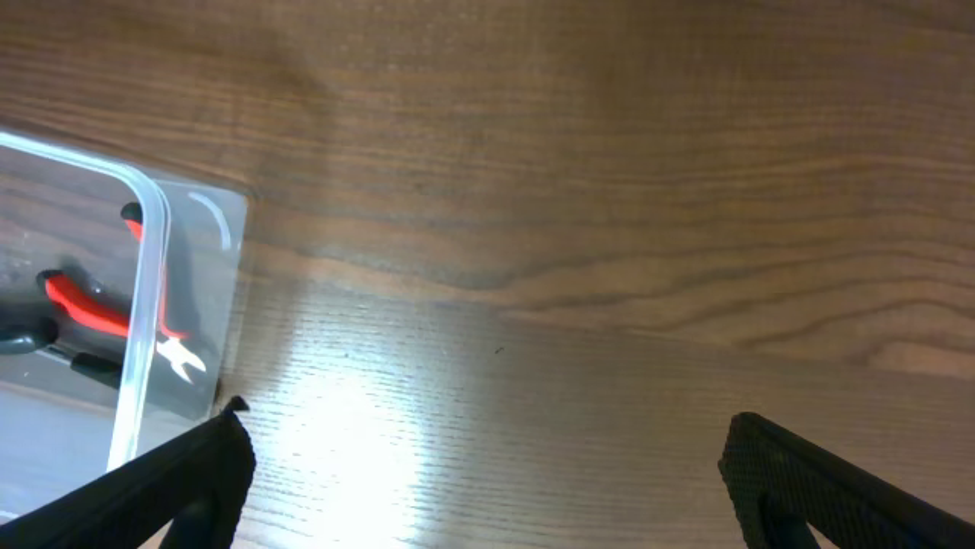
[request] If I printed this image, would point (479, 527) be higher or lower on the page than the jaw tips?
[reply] lower
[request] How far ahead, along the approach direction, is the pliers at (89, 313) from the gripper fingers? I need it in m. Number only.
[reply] 0.185
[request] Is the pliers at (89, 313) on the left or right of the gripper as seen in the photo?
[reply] left
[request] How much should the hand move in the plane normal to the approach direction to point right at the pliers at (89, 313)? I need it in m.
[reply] left by 0.239, down by 0.074
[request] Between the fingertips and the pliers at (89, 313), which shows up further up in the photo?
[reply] the pliers at (89, 313)
